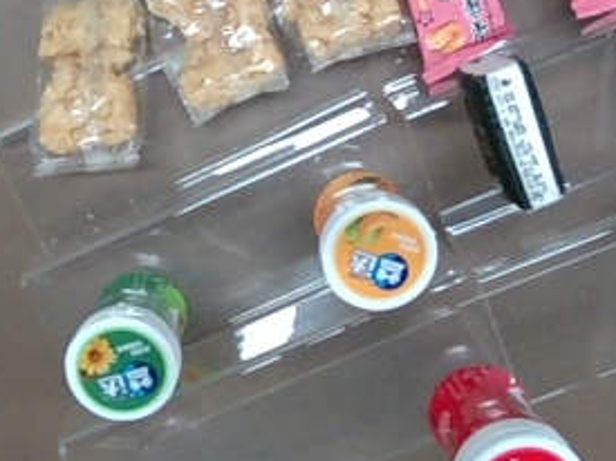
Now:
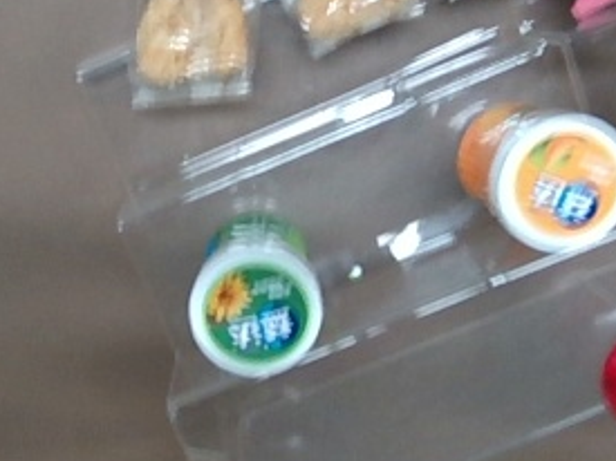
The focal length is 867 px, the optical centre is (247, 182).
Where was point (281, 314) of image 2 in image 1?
[142, 369]
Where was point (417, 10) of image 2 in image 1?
[284, 81]
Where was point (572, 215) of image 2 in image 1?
[387, 279]
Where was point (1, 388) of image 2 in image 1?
out of view
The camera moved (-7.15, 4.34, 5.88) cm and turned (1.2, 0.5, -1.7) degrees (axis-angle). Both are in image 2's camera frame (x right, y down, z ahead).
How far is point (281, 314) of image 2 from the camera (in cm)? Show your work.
Match in image 1: (142, 369)
Lens distortion: small
With the camera's turn undone = (142, 369) rotated by (-1.2, -0.5, 1.7) degrees = (128, 385)
Parallax in x = 128 − 281 = -153 px
Pixels from centre = 128 − 247 = -119 px
Depth = (focal length × move right − pixels from centre × move ahead) / parallax = (867 × (-7.15) − (-119) × 5.88) / (-153) = (-6199.05 − (-699.72)) / (-153) = -5499.33 / (-153) = 35.9 cm
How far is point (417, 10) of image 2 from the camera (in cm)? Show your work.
Match in image 1: (284, 81)
Lens distortion: small
With the camera's turn undone = (284, 81) rotated by (-1.2, -0.5, 1.7) degrees = (279, 100)
Parallax in x = 279 − 417 = -138 px
Pixels from centre = 279 − 247 = 32 px
Depth = (focal length × move right − pixels from centre × move ahead) / parallax = (867 × (-7.15) − 32 × 5.88) / (-138) = (-6199.05 − 188.16) / (-138) = -6387.21 / (-138) = 46.3 cm
